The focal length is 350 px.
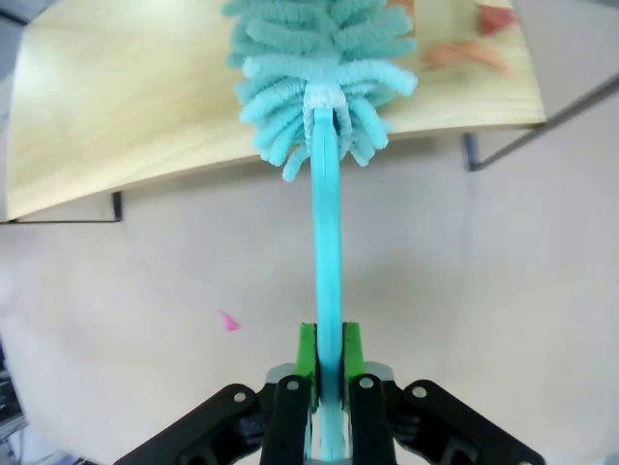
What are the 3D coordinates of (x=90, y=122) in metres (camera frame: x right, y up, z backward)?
(-0.150, 0.081, -0.197)

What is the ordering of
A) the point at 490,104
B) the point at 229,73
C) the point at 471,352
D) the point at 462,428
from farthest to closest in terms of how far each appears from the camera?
the point at 471,352
the point at 229,73
the point at 490,104
the point at 462,428

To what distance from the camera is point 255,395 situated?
10.1 cm

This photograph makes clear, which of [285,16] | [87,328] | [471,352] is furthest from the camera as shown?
[87,328]

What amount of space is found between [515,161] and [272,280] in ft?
0.888

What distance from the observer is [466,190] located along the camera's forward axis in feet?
1.000

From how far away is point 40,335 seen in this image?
0.436 meters

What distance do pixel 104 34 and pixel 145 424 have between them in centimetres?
46.4

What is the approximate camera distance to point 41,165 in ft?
0.689

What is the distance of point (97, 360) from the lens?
40.9 cm

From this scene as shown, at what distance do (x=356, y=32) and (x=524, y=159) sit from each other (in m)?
0.259

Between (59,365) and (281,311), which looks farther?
(59,365)

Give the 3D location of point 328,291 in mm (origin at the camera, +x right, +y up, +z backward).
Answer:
(7, -18, -127)

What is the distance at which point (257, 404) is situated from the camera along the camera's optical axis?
10.0cm

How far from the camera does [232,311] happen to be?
1.180 ft

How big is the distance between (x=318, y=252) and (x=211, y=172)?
26.1 cm

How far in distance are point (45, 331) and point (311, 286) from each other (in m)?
0.445

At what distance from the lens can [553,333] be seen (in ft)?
0.962

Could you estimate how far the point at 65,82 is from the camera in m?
0.202

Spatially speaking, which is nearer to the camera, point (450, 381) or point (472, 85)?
point (472, 85)

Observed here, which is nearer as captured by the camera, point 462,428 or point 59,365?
point 462,428

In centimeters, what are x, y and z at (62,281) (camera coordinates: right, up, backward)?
(-35.6, -5.8, -41.3)

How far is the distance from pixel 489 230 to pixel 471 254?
30 mm
